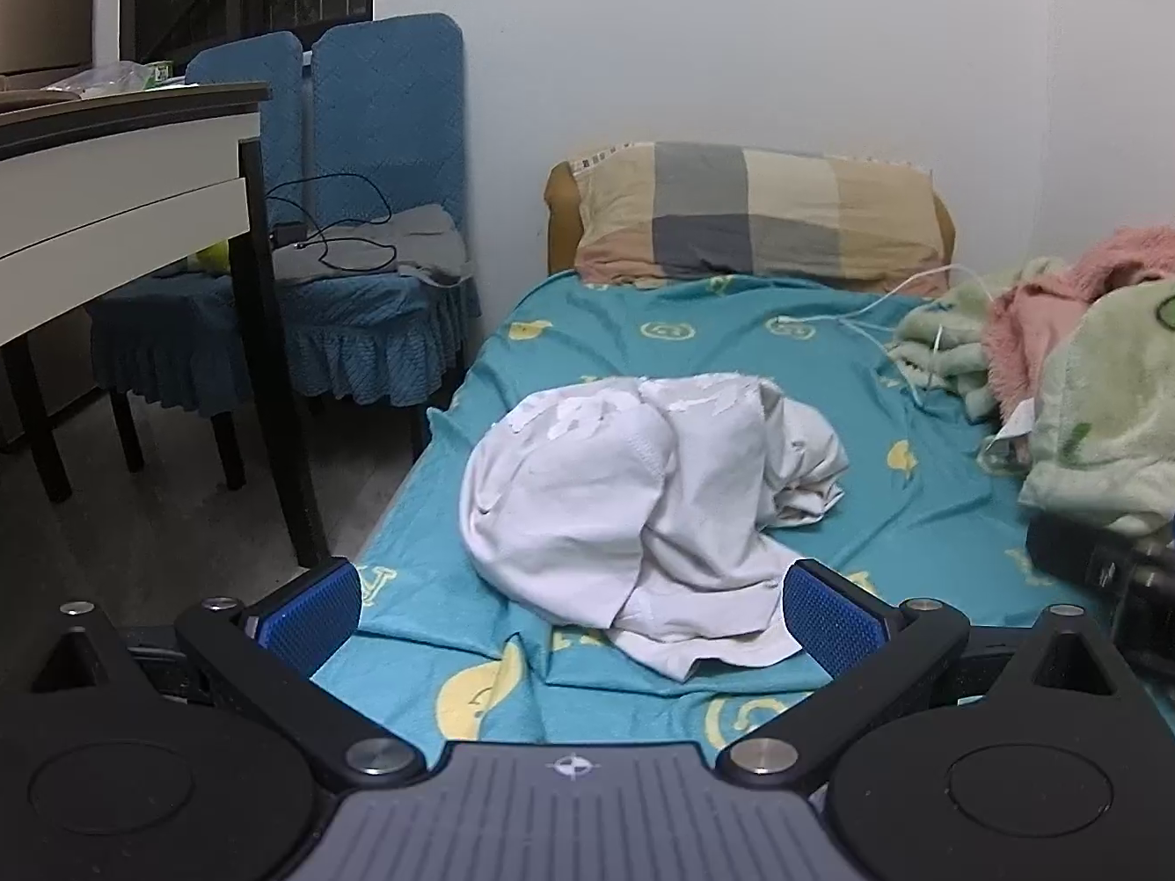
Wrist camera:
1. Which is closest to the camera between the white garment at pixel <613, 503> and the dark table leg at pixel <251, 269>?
the white garment
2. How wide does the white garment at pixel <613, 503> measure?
23.5 cm
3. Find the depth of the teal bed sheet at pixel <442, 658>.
38.3 cm
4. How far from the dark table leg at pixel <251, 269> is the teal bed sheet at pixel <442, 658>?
65.2 cm
